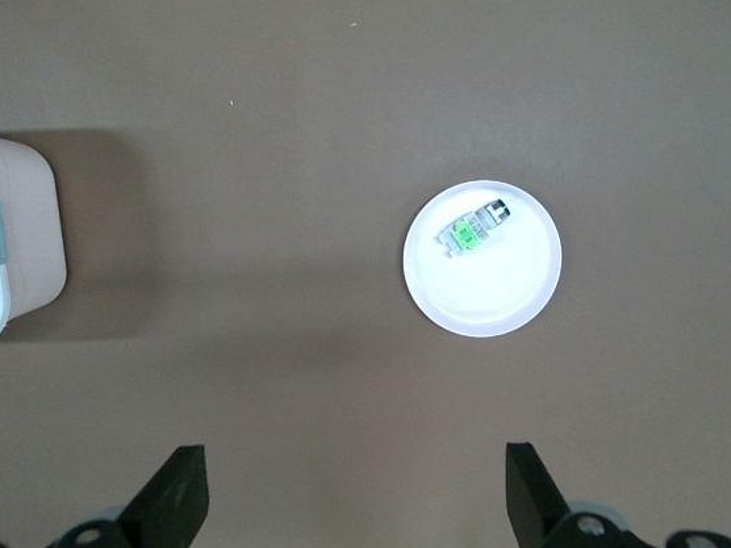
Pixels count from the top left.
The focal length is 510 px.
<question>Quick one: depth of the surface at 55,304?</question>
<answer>65.2 cm</answer>
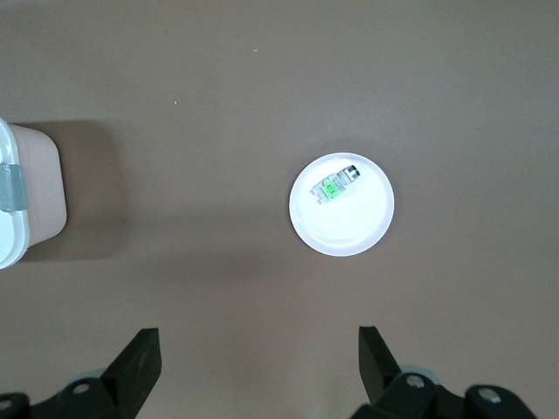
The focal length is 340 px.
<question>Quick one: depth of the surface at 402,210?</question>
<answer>61.1 cm</answer>
